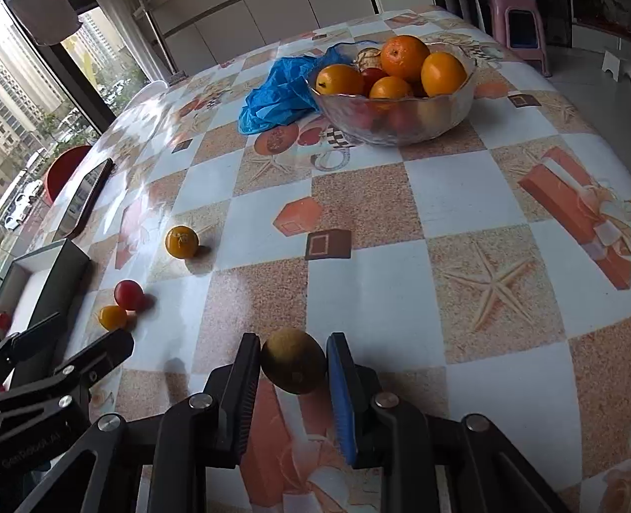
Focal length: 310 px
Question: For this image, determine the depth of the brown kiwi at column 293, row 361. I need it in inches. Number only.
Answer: 4.4

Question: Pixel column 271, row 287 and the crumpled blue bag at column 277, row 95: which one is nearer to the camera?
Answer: pixel column 271, row 287

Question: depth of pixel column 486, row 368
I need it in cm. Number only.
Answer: 11.0

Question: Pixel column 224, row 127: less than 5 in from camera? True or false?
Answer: false

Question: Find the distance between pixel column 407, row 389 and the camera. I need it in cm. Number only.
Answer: 11.7

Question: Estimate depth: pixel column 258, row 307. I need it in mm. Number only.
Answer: 162

